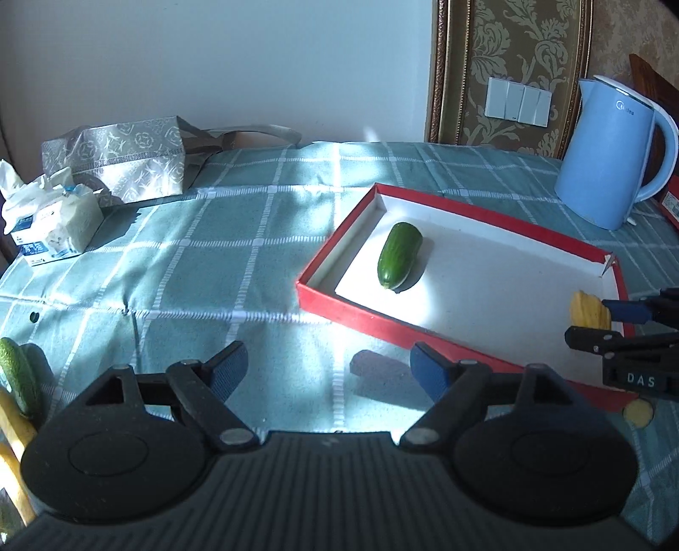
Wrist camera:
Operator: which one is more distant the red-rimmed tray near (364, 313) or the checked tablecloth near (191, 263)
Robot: the checked tablecloth
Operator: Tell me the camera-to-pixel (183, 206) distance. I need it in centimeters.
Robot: Somewhere near 40.4 centimeters.
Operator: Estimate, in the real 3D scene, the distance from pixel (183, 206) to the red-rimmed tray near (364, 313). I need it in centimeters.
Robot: The distance is about 31.3 centimeters.
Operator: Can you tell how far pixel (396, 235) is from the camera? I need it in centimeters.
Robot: 29.2 centimeters, roughly.
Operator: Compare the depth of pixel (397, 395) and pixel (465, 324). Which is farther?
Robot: Pixel (465, 324), it's more distant.
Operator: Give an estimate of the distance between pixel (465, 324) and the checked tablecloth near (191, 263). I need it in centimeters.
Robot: Estimated: 28.0 centimeters.
